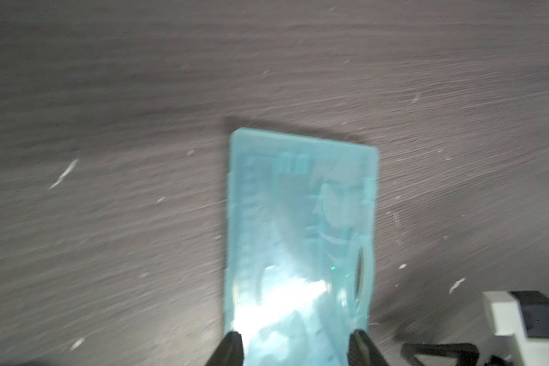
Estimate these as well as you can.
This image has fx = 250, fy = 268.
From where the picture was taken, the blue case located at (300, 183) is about 24.4 centimetres away.
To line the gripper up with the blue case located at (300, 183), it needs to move 1.3 centimetres to the right.
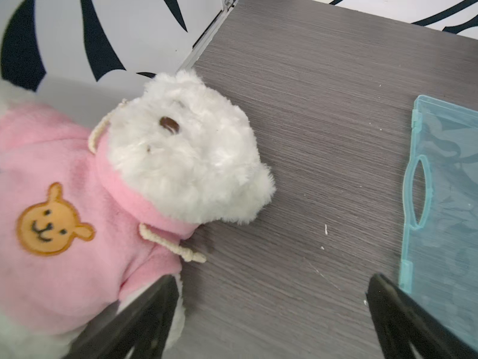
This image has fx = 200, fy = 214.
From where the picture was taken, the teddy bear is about 12.6 centimetres away.
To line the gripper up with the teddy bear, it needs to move 11.0 centimetres to the left.
